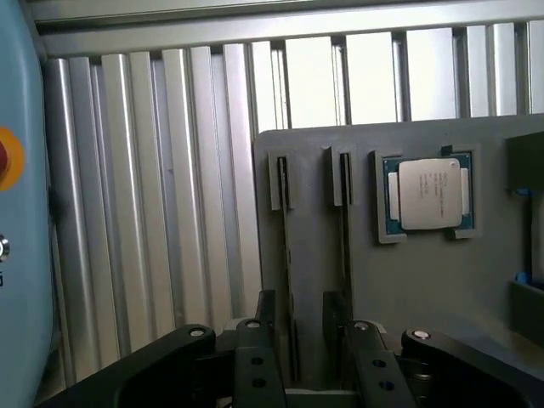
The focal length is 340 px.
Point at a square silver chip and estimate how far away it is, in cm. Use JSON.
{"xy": [429, 182], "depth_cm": 20.1}
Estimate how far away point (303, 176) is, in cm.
21.7
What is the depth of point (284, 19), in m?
0.22
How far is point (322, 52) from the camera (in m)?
0.22
